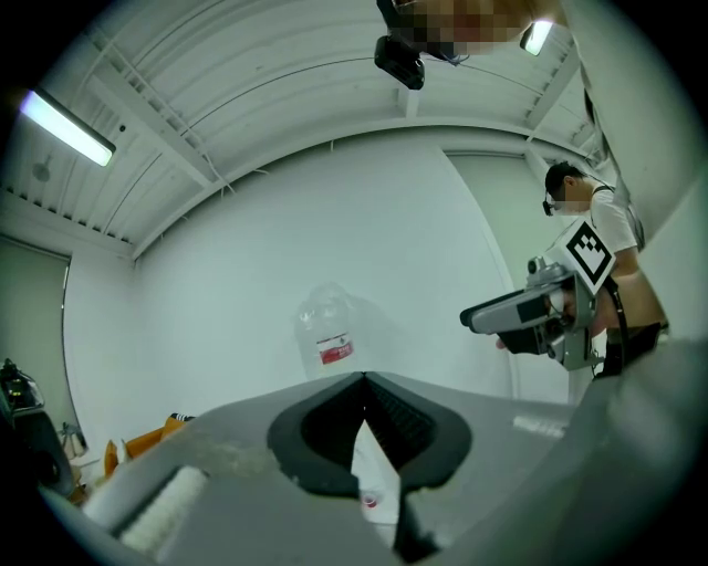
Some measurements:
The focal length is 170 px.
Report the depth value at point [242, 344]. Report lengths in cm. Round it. 100cm
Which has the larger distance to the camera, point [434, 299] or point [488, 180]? Point [488, 180]
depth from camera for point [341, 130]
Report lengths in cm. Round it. 101cm
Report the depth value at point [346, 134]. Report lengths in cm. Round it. 105cm
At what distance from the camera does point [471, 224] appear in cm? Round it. 98cm
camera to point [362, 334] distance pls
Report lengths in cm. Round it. 94cm
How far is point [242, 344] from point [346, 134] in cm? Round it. 176cm
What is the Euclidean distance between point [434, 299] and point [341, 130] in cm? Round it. 140cm
